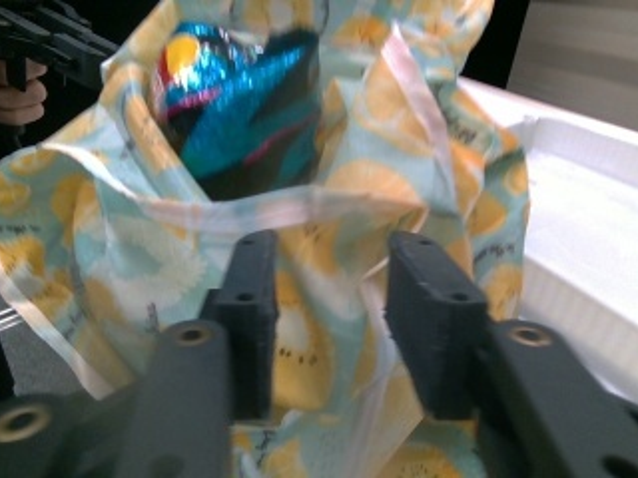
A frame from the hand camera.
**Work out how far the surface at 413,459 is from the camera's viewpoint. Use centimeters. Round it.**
Somewhere near 20 centimeters.

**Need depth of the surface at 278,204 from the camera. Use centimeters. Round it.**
Close to 12 centimeters.

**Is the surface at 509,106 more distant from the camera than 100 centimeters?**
nope

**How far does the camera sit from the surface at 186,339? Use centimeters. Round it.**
7 centimeters or so.

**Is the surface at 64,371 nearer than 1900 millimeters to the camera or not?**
yep

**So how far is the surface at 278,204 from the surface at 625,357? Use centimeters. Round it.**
22 centimeters or so.

